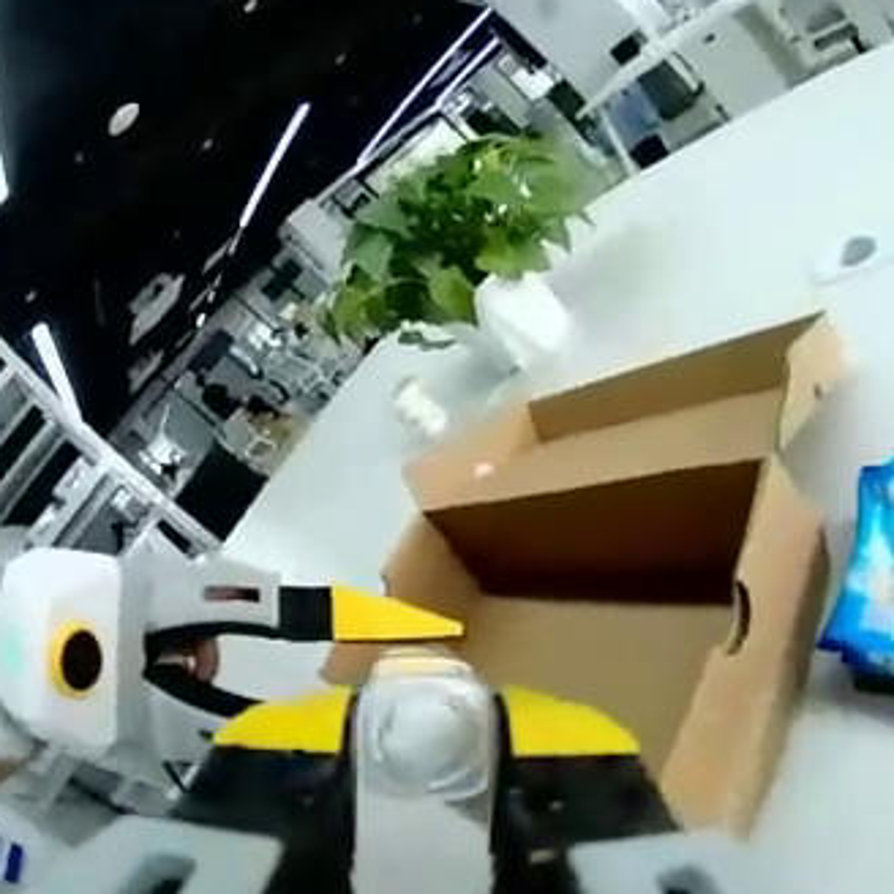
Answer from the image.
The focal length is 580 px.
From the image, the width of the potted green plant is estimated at sixteen centimetres.
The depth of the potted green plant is sixty-six centimetres.
